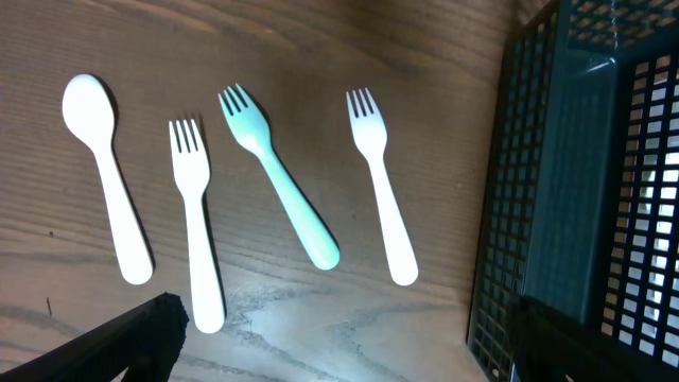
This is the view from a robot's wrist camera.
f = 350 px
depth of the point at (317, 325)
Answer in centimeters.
27.4 centimeters

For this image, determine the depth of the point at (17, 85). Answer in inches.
9.8 inches

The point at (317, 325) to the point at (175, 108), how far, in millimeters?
201 millimeters

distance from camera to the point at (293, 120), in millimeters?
268 millimeters

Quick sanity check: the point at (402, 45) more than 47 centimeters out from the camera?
no

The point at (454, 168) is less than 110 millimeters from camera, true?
no

